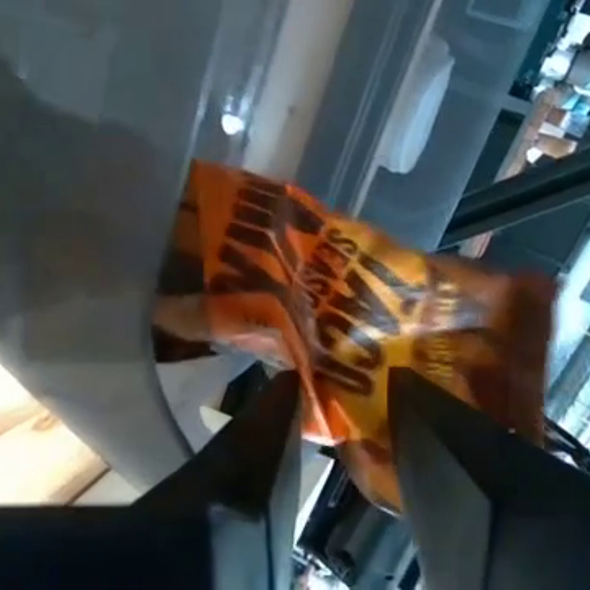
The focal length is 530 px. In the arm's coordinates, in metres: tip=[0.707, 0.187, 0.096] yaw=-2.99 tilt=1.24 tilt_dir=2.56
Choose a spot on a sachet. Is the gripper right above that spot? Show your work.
Sachet: pixel (364, 354)
Spot straight below the gripper: (26, 252)
Gap right in the image ≈ 0.005 m
Gap up in the image ≈ 0.010 m (measured parallel to the ground, though from here the point appears below the landing spot)
Image right, in the arm's axes = (cos(yaw), sin(yaw)) = (cos(-2.99), sin(-2.99)) = (-0.989, -0.151)
Image up, in the arm's axes = (-sin(yaw), cos(yaw)) = (0.151, -0.989)
Move = gap right · image right + gap up · image up = 0.005 · (-0.989, -0.151) + 0.010 · (0.151, -0.989) = (-0.003, -0.011) m
Goal = tip + move = (0.707, 0.187) + (-0.003, -0.011) = (0.704, 0.176) m
Distance to move = √((-0.003)² + (-0.011)²) = 0.011 m
Lined up (within 0.02 m)? 0.011 < 0.02, so yes
